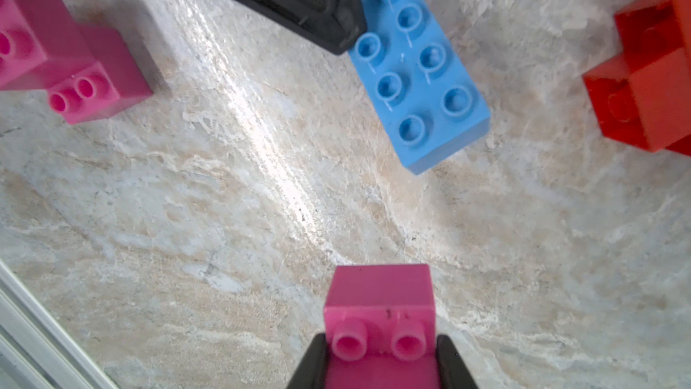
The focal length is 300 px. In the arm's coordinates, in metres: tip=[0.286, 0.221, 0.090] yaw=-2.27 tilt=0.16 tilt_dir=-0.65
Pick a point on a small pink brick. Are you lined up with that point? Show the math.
Small pink brick: pixel (379, 313)
Spot straight below the gripper: (391, 351)
Offset right in the image ≈ -0.003 m
Offset up in the image ≈ 0.017 m
Image right, in the arm's axes = (cos(yaw), sin(yaw)) = (cos(-2.27), sin(-2.27)) = (-0.644, -0.765)
Image up, in the arm's axes = (-sin(yaw), cos(yaw)) = (0.765, -0.644)
Move = offset right * image right + offset up * image up = -0.003 * (-0.644, -0.765) + 0.017 * (0.765, -0.644) = (0.015, -0.009) m
New position = tip + move = (0.286, 0.221) + (0.015, -0.009) = (0.301, 0.212) m
Distance to move = sqrt(0.015^2 + (-0.009)^2) = 0.017 m
Lined up (within 0.02 m)? 0.017 < 0.02, so yes
